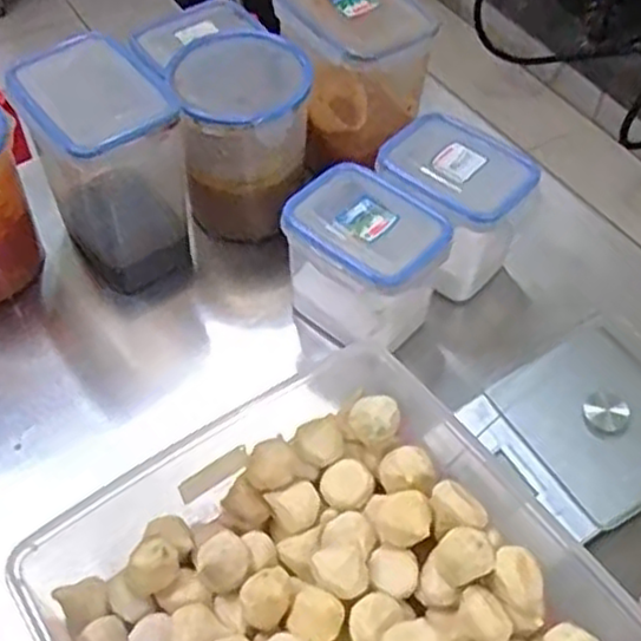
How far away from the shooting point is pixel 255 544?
539mm

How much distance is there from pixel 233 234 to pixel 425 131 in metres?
0.209

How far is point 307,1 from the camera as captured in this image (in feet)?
2.398

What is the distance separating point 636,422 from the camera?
63.3cm

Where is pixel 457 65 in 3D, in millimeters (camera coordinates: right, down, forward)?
(356, -663, 2150)

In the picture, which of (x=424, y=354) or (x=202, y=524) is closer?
(x=202, y=524)

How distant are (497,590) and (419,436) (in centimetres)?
16.3

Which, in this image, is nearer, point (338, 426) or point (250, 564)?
point (250, 564)

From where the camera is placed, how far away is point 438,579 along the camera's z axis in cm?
50.5

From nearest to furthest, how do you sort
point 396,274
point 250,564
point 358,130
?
point 250,564 < point 396,274 < point 358,130

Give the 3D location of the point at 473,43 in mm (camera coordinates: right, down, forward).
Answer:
(394, -713, 2126)

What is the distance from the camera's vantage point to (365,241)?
2.134 feet

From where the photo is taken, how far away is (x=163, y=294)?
2.659 feet

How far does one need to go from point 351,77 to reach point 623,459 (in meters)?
0.418

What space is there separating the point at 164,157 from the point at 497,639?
1.485 feet

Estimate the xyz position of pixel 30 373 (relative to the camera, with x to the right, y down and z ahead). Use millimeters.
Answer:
(-265, 48, 740)

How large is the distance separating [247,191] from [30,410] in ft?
0.915

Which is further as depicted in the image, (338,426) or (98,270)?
(98,270)

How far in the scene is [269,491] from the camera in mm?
556

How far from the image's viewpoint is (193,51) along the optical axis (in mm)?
746

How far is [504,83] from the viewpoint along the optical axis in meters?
2.129

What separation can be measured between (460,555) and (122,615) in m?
0.215

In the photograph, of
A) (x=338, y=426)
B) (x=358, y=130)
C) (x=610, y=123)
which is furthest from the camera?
(x=610, y=123)
